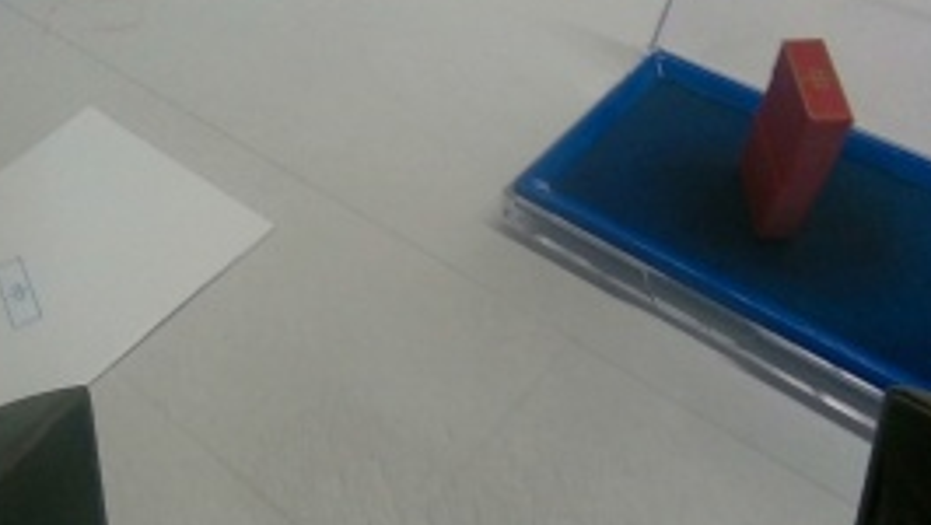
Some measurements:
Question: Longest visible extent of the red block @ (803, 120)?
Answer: Around 0.049 m.

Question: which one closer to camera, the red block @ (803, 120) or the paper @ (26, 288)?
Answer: The red block.

